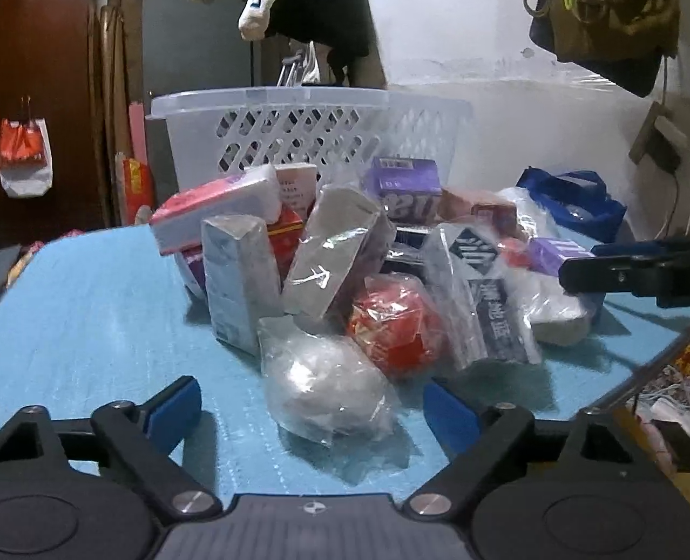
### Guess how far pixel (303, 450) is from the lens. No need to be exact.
5 inches

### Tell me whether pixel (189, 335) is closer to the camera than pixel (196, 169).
yes

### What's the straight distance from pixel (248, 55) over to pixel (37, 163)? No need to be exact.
62 inches

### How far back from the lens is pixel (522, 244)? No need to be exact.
10 inches

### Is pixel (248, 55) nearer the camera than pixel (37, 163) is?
no

